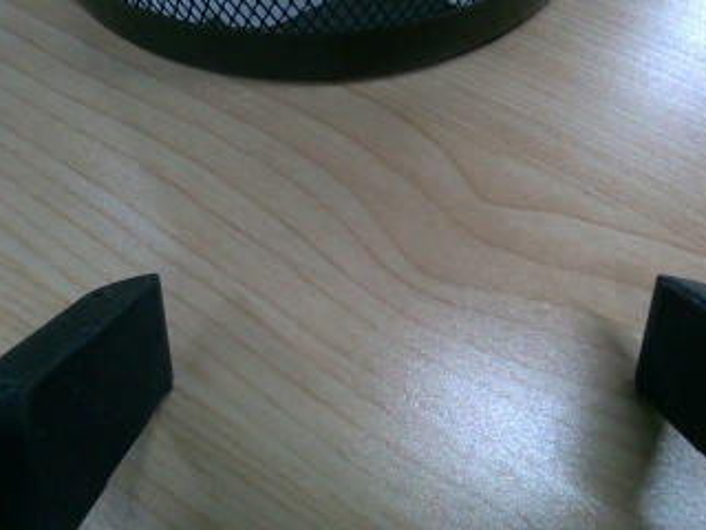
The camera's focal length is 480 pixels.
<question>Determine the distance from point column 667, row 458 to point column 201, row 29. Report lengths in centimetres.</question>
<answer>15.6 centimetres</answer>
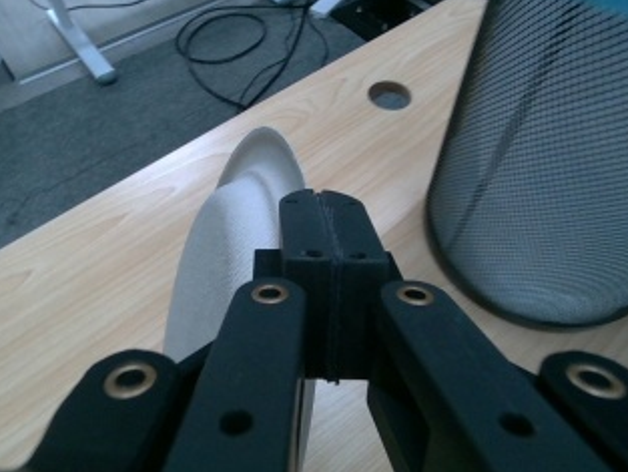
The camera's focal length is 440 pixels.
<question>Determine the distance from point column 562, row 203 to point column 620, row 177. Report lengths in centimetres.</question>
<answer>3.5 centimetres</answer>
